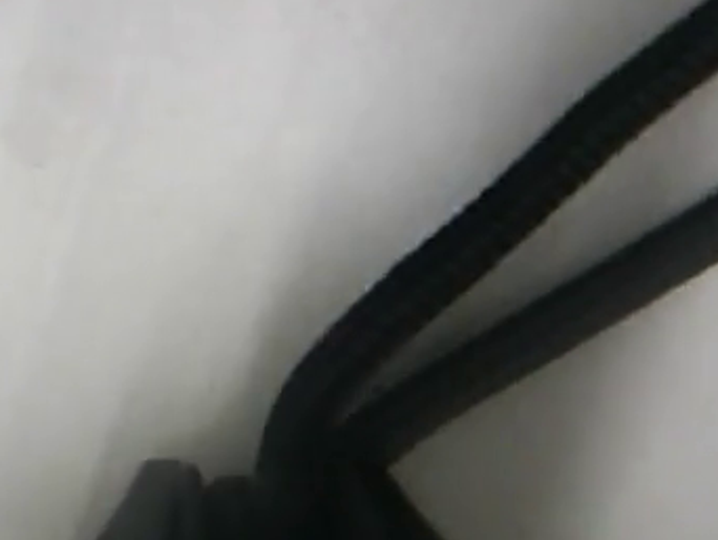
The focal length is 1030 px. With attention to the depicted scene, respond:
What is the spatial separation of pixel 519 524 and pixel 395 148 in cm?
5.1

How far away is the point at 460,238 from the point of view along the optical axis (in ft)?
0.425

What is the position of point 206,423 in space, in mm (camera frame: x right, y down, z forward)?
(-20, 20, 134)

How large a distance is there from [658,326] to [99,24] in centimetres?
8.1

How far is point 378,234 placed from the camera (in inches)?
5.27

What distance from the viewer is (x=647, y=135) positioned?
0.439 ft

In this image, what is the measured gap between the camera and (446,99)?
13.3 centimetres

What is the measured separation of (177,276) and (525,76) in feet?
0.168

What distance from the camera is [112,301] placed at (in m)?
0.134

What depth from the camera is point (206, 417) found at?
0.441ft

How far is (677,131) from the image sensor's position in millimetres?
134

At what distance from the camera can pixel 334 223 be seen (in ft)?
0.439

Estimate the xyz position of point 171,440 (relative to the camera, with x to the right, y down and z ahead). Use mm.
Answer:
(-25, 23, 135)

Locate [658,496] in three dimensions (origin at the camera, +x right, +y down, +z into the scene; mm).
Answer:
(38, 29, 135)

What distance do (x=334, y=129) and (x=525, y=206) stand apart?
2.6cm

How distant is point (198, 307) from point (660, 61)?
65 millimetres

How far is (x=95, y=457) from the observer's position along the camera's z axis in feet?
0.441
